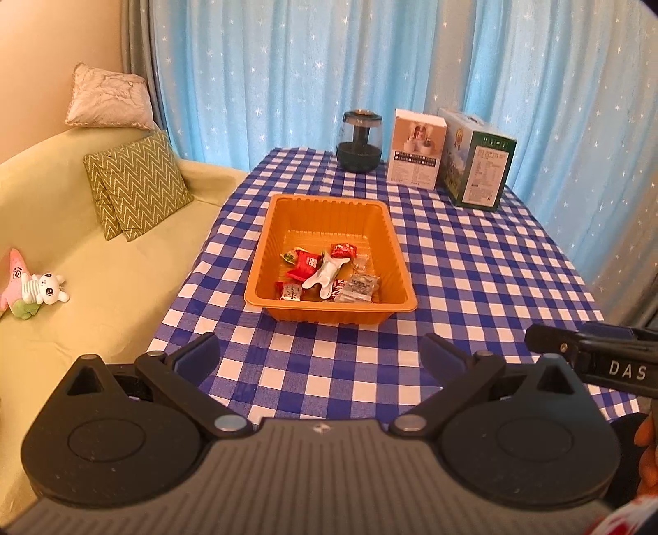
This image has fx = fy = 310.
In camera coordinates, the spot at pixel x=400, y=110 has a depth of 72.9 centimetres.
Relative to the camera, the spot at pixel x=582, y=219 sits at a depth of 83.3 centimetres.
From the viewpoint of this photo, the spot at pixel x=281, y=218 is 55.9 centimetres away.
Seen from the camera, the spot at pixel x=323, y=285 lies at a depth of 44.8 centimetres.
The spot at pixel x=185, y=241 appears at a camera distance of 109.5 centimetres.
